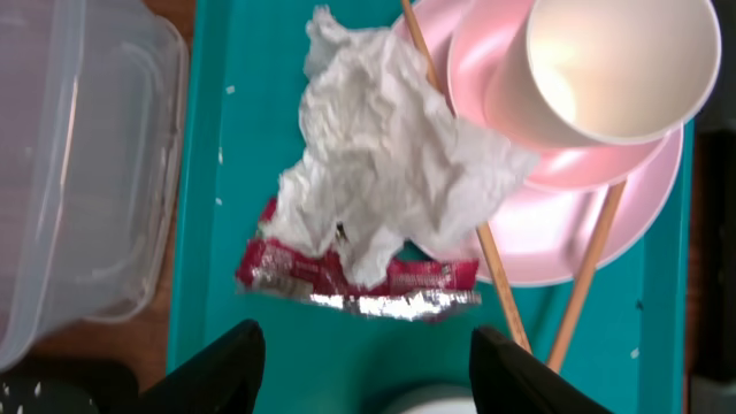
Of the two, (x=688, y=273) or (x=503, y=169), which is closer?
(x=503, y=169)

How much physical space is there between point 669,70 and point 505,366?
0.144m

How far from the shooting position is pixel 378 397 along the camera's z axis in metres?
0.230

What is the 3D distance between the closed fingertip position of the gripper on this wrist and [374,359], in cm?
14.9

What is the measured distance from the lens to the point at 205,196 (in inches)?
9.07

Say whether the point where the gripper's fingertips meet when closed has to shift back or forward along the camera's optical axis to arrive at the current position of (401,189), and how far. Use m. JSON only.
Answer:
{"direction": "forward", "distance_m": 0.080}

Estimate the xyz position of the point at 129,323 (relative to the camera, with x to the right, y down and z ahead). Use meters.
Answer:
(-0.152, 0.073, 0.235)

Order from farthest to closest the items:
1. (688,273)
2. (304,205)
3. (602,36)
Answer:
(688,273) → (304,205) → (602,36)

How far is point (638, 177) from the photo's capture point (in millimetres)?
223

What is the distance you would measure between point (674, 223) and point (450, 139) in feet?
0.533

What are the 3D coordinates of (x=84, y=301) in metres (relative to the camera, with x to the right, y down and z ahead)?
(-0.138, 0.046, 0.180)

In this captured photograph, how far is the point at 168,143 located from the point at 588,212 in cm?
26.3

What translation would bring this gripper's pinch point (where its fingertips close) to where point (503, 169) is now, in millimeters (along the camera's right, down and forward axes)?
(58, -50, 62)

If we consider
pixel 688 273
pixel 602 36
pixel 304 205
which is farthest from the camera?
pixel 688 273

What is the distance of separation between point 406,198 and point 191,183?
134mm

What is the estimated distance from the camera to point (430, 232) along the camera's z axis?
0.567 ft

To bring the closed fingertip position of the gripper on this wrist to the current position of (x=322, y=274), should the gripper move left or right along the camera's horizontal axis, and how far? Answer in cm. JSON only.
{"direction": "left", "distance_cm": 2.5}

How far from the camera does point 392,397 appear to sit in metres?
0.230

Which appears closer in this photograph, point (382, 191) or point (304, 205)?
point (382, 191)

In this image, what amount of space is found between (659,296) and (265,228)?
24.1 centimetres

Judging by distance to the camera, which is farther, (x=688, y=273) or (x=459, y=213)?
(x=688, y=273)

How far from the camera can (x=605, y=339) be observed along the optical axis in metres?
0.230

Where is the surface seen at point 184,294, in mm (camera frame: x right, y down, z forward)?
(-111, 52, 223)

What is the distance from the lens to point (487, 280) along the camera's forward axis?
0.689 feet

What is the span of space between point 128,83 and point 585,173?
0.265 metres

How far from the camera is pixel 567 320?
0.203m

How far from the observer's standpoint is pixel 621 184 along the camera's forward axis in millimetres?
208
